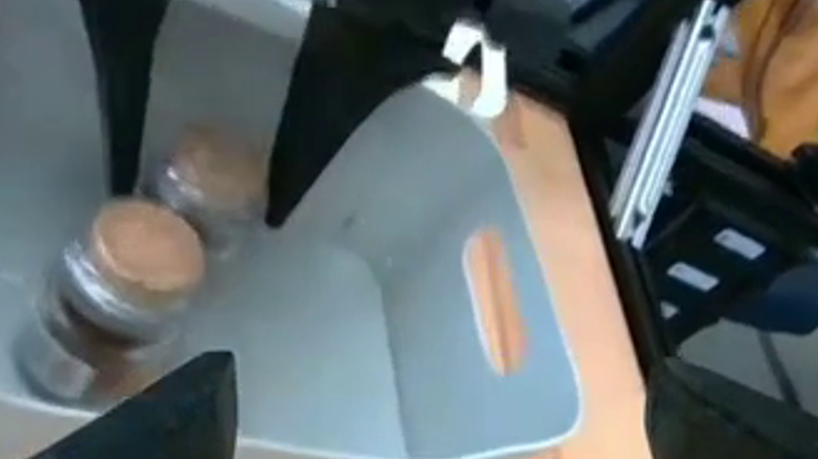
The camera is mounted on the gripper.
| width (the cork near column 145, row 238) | 0.031m |
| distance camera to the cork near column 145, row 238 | 0.201m |
